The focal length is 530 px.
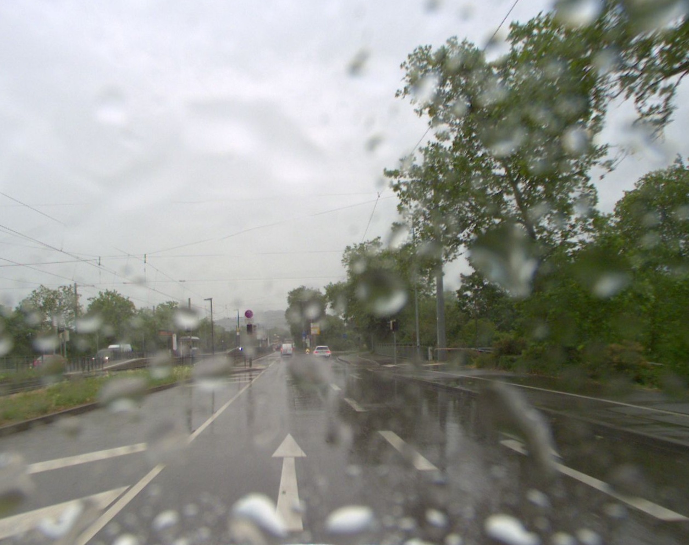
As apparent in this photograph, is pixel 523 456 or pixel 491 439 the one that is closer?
pixel 523 456

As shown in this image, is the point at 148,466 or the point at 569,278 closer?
the point at 148,466

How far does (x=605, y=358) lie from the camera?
17115 millimetres

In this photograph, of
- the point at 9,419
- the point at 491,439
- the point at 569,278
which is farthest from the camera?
the point at 569,278

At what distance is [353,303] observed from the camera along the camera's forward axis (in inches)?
2628

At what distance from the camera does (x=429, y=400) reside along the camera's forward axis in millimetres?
36785

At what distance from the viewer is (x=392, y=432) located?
9.09 meters

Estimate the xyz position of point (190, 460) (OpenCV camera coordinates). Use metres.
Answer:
(-2.14, 2.54, 6.90)

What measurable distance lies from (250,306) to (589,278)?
23.1 m

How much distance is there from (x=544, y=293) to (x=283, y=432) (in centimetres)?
1257

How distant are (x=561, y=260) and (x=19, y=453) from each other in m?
19.2

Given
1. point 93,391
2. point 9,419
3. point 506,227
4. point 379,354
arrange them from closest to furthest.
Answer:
1. point 9,419
2. point 93,391
3. point 506,227
4. point 379,354

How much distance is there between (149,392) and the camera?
16642mm

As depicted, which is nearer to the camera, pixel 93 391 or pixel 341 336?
pixel 93 391

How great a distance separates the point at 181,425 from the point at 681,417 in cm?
910

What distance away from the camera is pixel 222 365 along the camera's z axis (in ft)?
111

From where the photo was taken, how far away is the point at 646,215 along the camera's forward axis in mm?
46409

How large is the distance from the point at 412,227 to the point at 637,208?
3089 centimetres

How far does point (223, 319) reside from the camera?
121 feet

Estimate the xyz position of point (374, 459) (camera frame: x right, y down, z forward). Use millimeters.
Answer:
(376, 2468, 6938)

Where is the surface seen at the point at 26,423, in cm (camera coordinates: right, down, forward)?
(-612, 282, 936)

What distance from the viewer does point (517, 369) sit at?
2184 centimetres

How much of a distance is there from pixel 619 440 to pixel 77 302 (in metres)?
73.4
